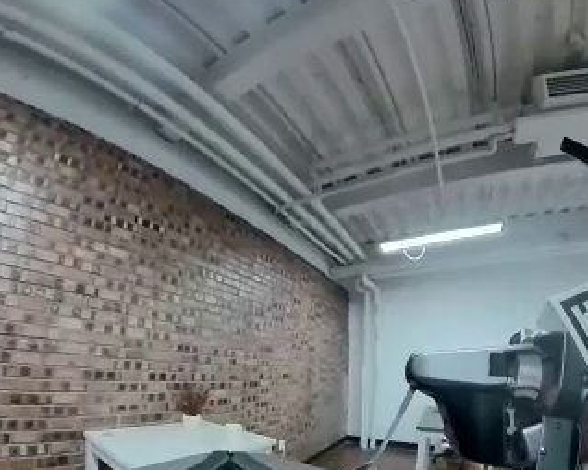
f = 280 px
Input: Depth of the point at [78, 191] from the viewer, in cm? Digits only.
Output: 121
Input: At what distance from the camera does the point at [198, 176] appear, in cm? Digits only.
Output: 207
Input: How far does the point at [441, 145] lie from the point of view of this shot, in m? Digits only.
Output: 2.07
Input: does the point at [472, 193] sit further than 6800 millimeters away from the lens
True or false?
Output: False
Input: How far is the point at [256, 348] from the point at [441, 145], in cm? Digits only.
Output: 210
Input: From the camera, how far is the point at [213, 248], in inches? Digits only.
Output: 79
